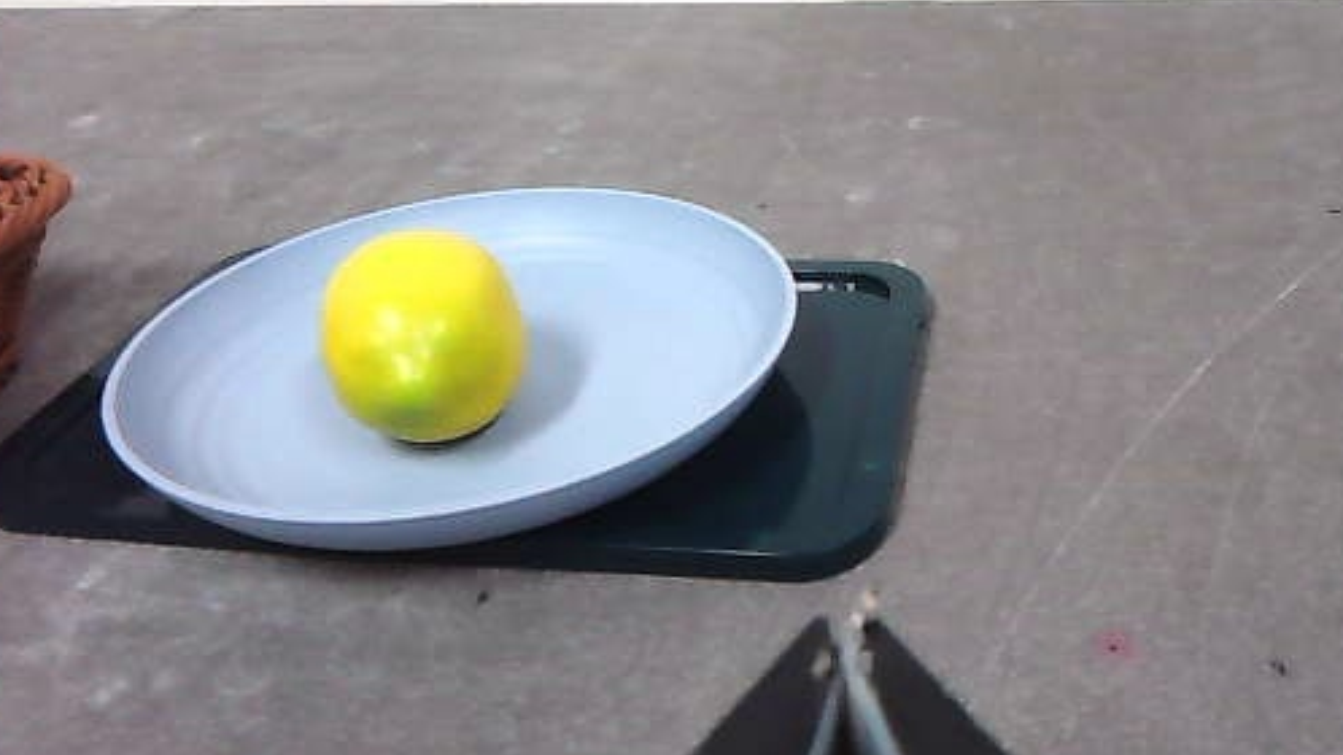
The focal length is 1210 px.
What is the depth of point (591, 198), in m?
0.445
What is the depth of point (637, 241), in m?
0.435
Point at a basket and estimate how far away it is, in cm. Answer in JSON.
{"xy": [9, 195], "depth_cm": 38.7}
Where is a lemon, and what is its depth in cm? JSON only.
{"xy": [419, 322], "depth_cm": 32.8}
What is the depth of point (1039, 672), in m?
0.287
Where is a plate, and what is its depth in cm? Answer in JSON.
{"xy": [656, 303], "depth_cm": 41.0}
